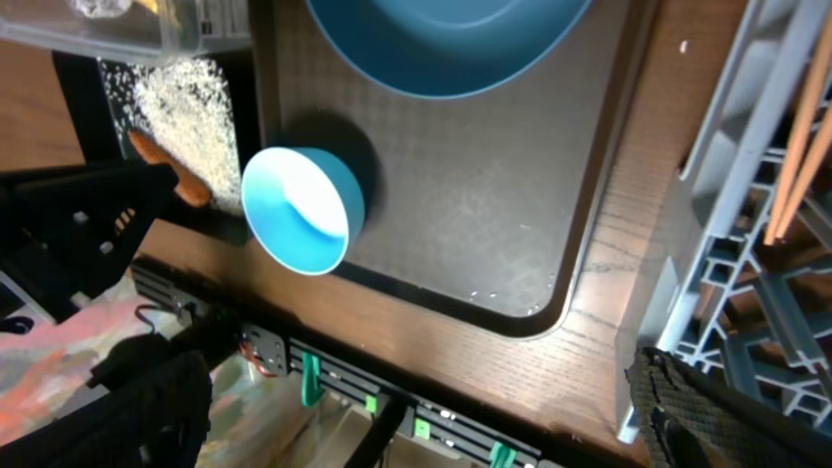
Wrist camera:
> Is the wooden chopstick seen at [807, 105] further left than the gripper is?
no
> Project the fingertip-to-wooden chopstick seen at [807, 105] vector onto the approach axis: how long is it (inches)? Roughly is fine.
6 in
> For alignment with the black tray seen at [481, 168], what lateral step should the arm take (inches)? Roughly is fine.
right 2 in
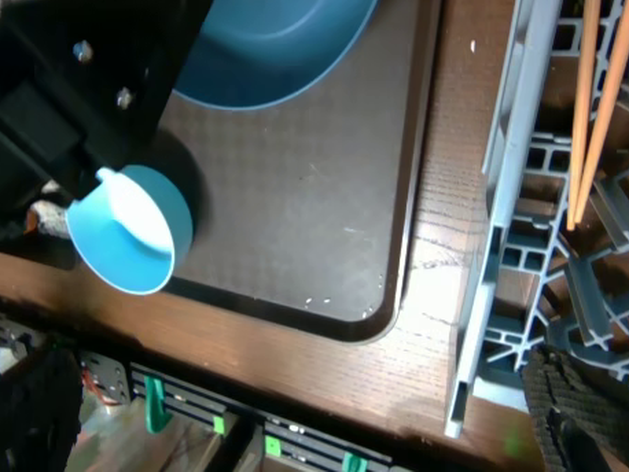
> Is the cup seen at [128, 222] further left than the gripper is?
yes
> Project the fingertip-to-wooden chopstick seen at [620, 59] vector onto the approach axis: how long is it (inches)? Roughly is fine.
6 in
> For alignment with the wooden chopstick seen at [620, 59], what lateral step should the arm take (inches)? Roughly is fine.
right 6 in
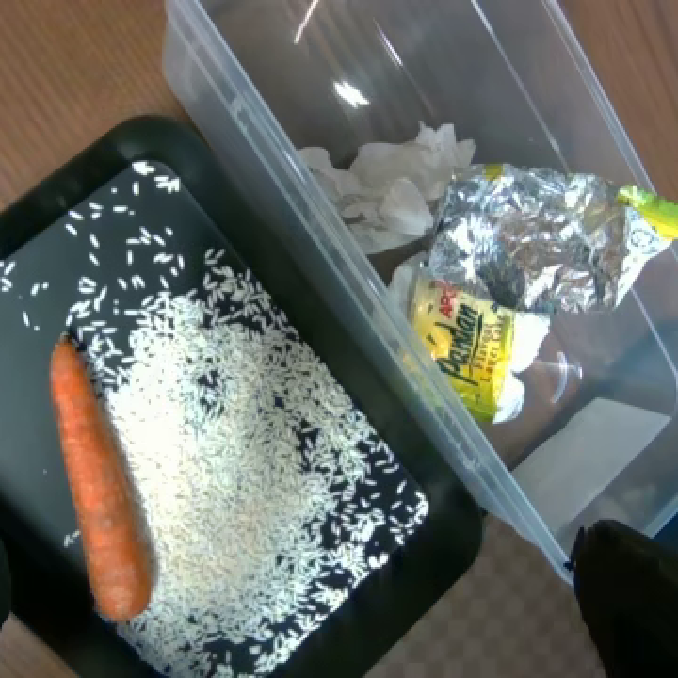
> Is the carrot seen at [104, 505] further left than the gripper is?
yes
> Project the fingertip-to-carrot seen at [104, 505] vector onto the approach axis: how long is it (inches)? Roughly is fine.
6 in
